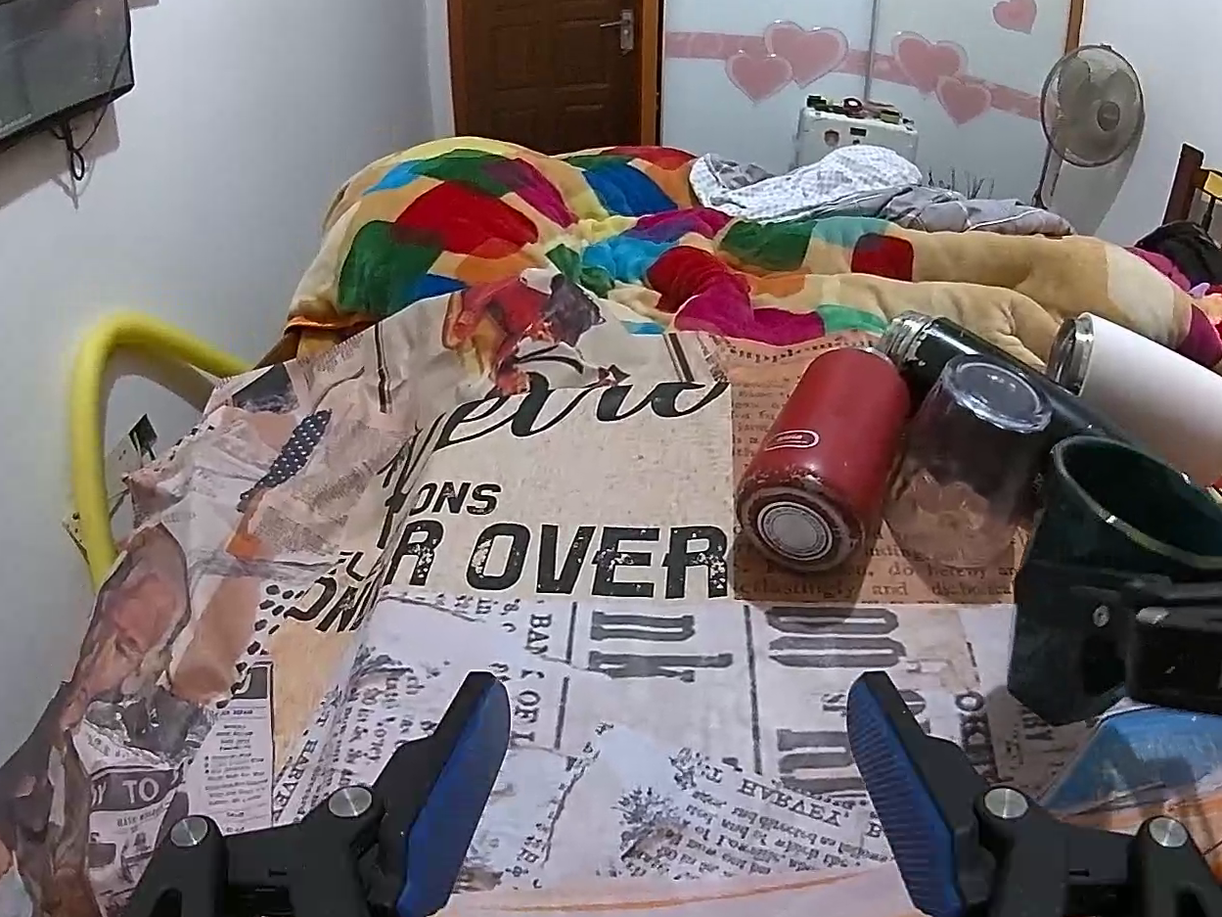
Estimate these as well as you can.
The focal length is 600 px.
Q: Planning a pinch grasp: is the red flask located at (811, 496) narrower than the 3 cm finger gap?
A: no
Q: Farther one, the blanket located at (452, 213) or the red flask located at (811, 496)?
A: the blanket
